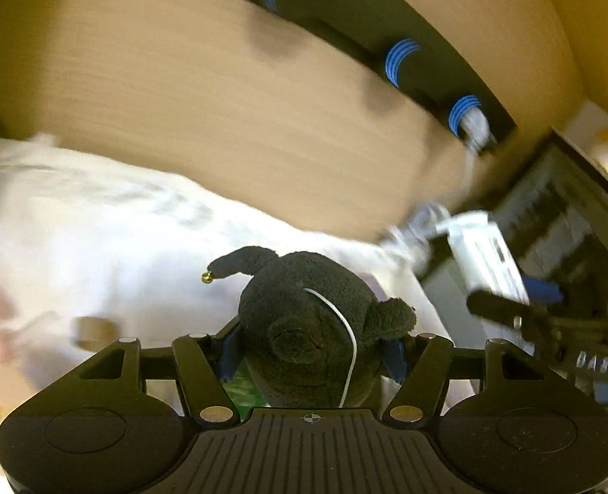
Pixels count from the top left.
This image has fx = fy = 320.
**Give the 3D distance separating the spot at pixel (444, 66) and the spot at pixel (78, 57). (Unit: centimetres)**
Straight line: 40.2 cm.

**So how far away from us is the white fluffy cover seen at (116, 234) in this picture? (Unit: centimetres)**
Its depth is about 28.7 cm.

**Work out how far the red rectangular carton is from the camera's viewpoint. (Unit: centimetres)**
I don't see the red rectangular carton anywhere in the frame.

